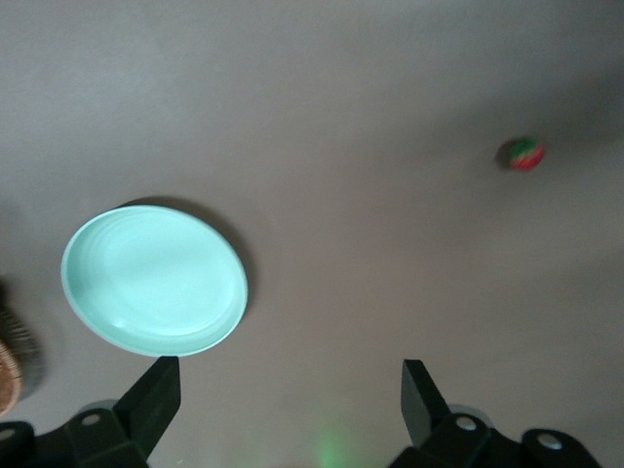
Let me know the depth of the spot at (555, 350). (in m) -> Estimated at 0.524 meters.
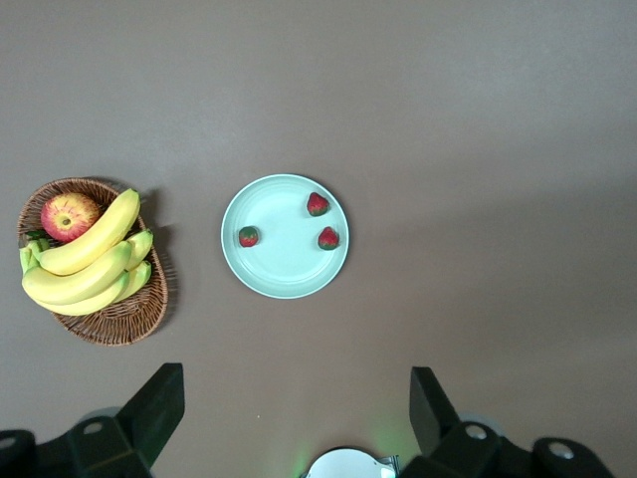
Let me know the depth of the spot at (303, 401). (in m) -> Estimated at 0.694 meters.
